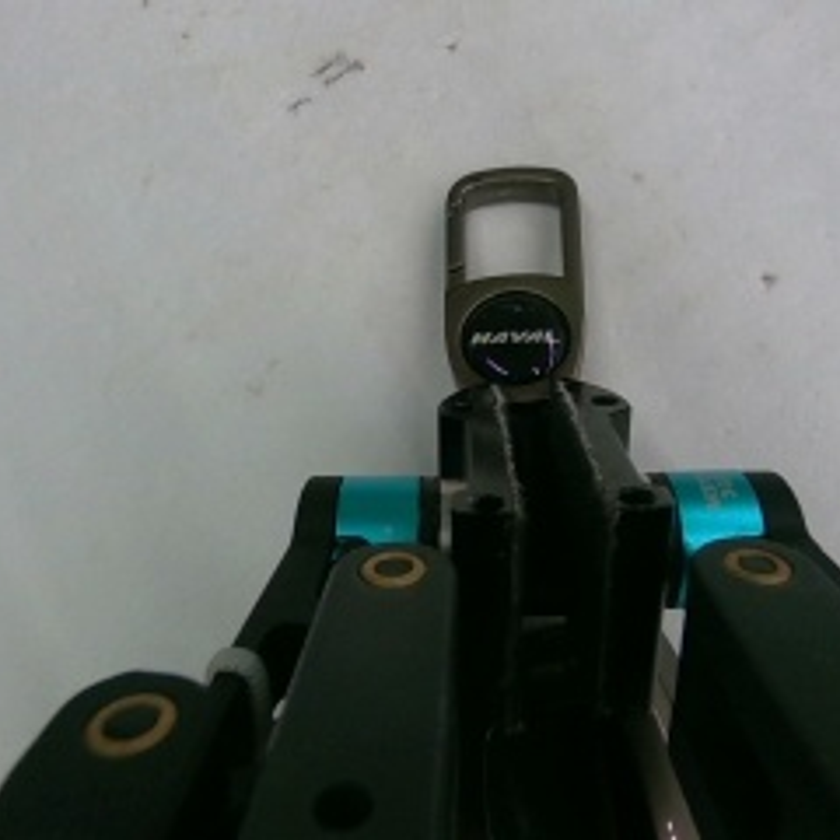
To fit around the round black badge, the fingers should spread thirteen millimetres.
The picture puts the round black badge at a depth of ninety-six millimetres.
